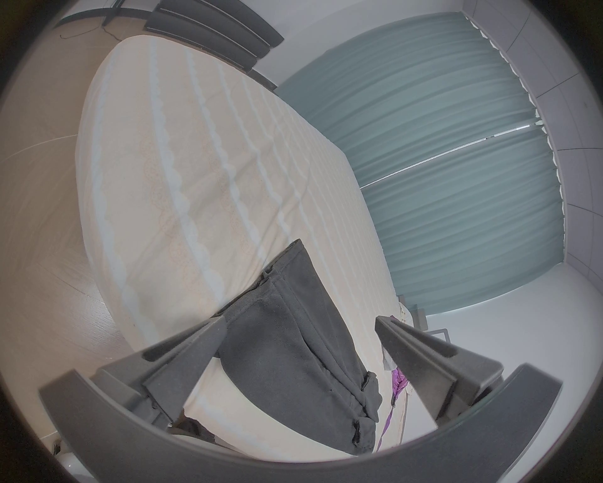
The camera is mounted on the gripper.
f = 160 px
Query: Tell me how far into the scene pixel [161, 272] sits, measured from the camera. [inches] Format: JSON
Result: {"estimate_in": 4.3}
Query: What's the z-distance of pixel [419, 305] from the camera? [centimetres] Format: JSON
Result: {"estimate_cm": 161.3}
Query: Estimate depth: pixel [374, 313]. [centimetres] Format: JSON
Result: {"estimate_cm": 57.1}
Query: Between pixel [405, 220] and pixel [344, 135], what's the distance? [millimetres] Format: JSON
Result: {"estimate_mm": 1087}
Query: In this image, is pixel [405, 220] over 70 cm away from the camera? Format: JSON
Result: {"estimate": true}
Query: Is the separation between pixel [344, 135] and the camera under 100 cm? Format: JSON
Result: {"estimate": false}
